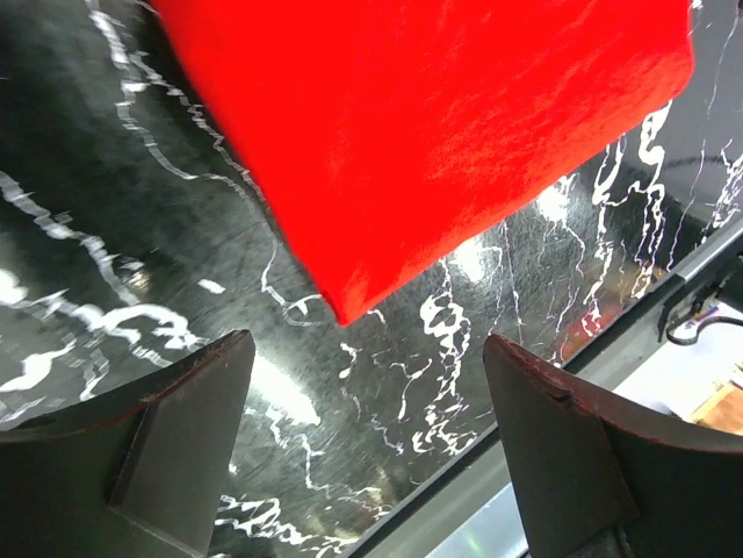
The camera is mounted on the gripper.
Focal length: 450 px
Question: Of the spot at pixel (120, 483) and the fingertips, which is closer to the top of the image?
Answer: The fingertips are closer to the top edge than the spot at pixel (120, 483).

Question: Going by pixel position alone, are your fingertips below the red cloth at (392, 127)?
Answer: Yes.

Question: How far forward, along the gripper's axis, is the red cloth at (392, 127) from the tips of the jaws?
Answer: 0.049 metres.

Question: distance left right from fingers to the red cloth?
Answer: That's 0.008 metres right.

